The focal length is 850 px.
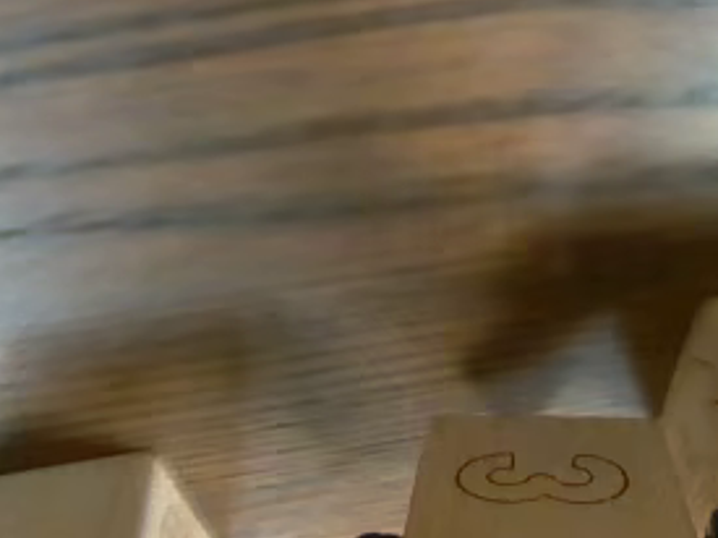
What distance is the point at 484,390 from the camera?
0.112 metres

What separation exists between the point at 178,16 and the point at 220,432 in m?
0.058

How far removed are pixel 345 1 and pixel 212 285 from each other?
3.7 cm

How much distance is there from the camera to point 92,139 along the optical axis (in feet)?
0.292

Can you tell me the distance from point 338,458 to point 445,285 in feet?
0.115

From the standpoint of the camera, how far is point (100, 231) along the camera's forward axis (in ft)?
0.316

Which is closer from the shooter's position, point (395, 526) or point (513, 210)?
point (513, 210)

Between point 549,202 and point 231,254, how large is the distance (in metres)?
0.036

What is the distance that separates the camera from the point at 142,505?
11.2 cm

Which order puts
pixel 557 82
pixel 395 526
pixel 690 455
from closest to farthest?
pixel 557 82
pixel 690 455
pixel 395 526

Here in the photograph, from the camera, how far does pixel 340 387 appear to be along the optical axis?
112 mm

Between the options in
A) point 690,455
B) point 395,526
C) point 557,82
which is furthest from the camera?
point 395,526

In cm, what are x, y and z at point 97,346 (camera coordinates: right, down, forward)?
(-3.0, 0.9, 10.8)

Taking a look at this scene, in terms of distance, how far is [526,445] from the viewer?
93mm

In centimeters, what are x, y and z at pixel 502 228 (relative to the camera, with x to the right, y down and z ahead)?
(1.6, -0.5, 9.4)

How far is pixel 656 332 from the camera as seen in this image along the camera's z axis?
4.14 inches

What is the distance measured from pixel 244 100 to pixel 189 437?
52mm

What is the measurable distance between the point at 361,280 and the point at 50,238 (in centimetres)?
3.3

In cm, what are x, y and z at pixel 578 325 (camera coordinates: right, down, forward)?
(2.8, 0.7, 10.4)

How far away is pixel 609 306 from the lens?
0.102m

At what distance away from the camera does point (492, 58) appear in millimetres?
81

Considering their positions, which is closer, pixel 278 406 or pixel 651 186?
pixel 651 186
